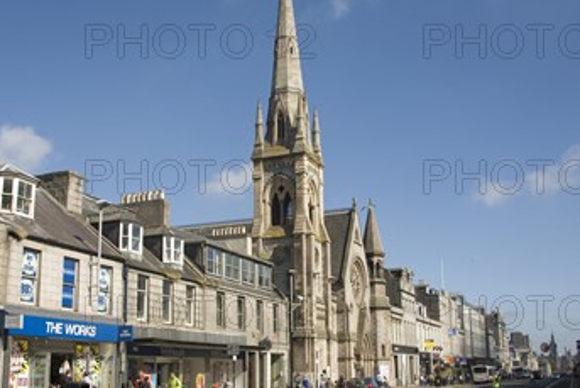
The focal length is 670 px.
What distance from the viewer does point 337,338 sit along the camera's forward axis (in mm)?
66202

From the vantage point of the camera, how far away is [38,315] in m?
26.0

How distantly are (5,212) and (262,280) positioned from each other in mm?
24061

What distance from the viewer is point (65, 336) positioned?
89.0ft

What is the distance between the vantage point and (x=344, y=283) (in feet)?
230

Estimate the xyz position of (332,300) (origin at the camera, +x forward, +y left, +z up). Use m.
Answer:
(66.71, -4.18, -10.68)

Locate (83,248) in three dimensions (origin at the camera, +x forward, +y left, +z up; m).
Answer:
(29.28, 9.23, -2.42)

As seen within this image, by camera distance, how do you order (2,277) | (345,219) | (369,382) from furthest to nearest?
(345,219) > (369,382) > (2,277)

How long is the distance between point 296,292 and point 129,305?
26828 millimetres

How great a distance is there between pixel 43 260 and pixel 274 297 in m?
24.5

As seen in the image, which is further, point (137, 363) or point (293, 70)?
point (293, 70)

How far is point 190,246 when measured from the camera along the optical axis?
40.8 meters

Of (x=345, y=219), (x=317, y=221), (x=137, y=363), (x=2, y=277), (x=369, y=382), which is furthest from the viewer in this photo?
(x=345, y=219)

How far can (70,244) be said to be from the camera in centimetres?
2851

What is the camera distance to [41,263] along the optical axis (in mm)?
27046

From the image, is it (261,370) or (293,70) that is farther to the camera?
(293,70)

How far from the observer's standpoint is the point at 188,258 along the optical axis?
133 feet

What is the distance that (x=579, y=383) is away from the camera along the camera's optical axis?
5239 cm

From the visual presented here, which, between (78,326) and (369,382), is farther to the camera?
(369,382)

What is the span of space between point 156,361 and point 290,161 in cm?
3413

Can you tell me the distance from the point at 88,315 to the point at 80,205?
726 centimetres

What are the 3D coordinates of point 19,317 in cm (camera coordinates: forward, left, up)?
(2481, 1036, -472)

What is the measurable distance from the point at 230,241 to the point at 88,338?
2834 cm
